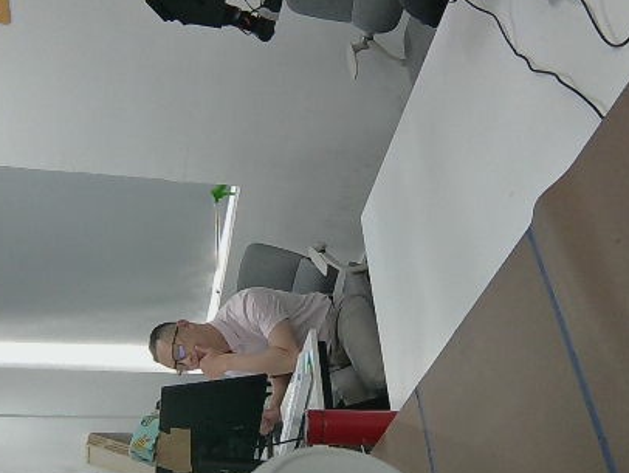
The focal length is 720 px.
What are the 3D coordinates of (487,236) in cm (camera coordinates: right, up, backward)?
(27.9, 0.0, -115.3)

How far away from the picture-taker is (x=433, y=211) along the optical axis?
137.9 centimetres

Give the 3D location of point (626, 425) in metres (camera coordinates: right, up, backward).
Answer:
(0.279, -0.169, -0.631)

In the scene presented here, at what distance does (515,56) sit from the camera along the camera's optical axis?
3.621 ft

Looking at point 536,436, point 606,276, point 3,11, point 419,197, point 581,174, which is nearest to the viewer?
point 606,276

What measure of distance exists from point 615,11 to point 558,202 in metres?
0.275

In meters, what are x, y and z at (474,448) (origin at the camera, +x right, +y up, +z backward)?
(0.208, -0.275, -0.917)

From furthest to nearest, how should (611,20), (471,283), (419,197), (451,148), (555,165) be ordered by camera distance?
(419,197) > (451,148) > (471,283) > (555,165) > (611,20)

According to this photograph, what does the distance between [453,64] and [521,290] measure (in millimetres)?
636

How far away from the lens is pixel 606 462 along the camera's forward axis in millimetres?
656

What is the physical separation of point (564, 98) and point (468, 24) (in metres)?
0.380

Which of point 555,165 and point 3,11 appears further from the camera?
point 3,11

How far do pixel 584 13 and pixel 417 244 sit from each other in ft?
2.030

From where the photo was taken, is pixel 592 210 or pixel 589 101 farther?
pixel 589 101

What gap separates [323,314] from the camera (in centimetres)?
272.0

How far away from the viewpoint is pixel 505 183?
110.2 cm

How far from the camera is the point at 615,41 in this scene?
85.8 cm

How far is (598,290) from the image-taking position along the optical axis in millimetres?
685

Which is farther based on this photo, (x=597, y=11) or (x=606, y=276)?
(x=597, y=11)

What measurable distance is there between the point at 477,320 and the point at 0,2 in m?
2.367

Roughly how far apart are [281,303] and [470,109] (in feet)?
5.076

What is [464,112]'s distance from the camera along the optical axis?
1276 millimetres

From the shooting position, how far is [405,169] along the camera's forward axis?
1.553 m
